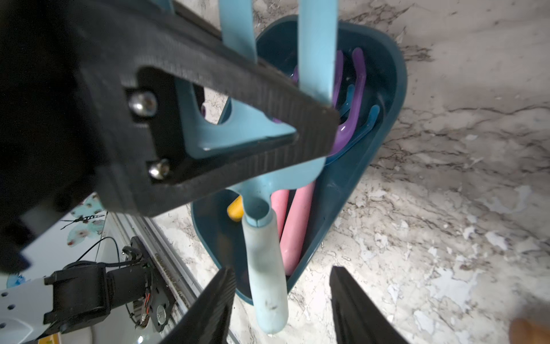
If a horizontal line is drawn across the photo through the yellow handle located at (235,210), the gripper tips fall below it.
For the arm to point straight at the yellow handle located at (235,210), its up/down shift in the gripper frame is 3 inches down.
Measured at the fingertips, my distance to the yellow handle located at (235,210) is 7 inches.
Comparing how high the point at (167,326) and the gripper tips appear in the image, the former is lower.
